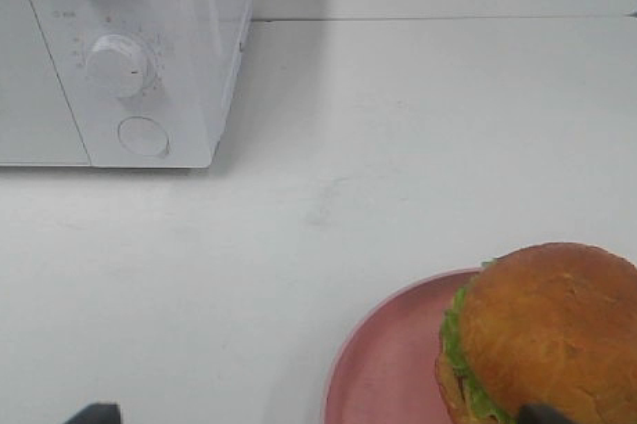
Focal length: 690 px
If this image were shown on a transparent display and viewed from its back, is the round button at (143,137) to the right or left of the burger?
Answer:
right
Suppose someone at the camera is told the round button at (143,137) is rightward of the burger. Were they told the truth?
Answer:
no
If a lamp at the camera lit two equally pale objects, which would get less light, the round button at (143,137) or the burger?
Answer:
the round button
